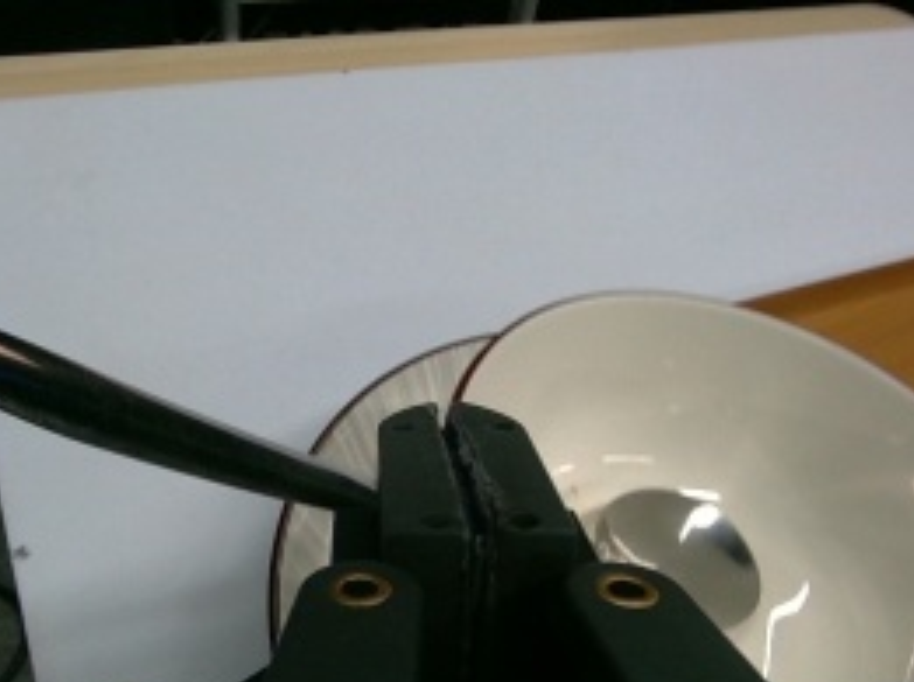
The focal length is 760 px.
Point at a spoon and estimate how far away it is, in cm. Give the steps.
Pixel: (663, 529)
Edge pixels: (615, 504), (757, 587)
Apparent size = √((757 − 615)² + (587 − 504)²) = 164 px
True size ≈ 3.9 cm
Distance = focal length × true size ÷ apparent size = 760 × 3.9 ÷ 164 = 18.1 cm
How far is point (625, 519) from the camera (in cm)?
18.1
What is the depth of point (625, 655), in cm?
6.2
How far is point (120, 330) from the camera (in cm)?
25.2
